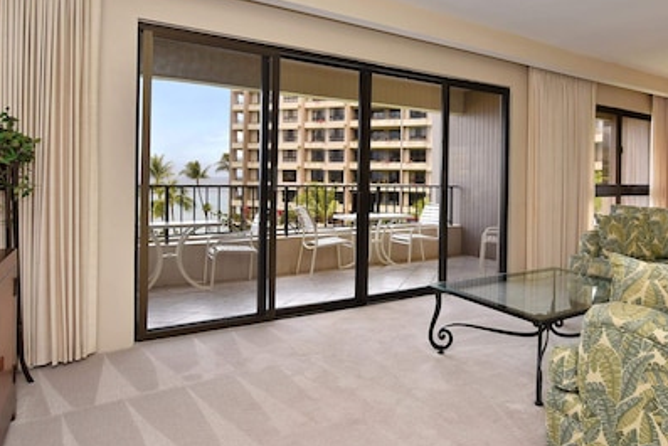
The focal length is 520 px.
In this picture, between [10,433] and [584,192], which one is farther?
[584,192]

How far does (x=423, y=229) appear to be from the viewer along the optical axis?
5.40 metres

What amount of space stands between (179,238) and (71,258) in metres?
0.87

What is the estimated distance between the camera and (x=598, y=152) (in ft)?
20.5

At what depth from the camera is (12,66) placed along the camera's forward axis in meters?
3.11

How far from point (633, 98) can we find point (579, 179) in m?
1.81

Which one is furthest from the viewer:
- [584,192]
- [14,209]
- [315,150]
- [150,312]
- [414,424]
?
[584,192]

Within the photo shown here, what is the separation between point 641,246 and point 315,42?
3.22 m

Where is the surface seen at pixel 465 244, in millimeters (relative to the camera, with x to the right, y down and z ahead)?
(1415, 229, 5458)

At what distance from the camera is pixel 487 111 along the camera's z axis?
5.20m

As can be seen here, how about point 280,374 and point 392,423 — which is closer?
point 392,423

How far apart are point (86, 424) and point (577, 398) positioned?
2097 millimetres

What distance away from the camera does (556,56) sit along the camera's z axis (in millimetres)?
5124

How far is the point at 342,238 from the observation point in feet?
17.2

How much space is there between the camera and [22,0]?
3094 millimetres

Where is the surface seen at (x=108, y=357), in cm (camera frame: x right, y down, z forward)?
(-131, 78, 343)

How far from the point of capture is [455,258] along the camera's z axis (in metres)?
5.42

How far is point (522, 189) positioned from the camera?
212 inches

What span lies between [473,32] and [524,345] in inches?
109

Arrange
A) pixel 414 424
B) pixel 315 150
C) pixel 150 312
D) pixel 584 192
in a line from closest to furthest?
pixel 414 424 → pixel 150 312 → pixel 315 150 → pixel 584 192

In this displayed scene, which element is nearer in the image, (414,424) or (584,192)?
(414,424)

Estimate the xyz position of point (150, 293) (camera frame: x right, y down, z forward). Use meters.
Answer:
(-1.21, 0.46, 3.83)

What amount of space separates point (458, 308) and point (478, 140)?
72.6 inches
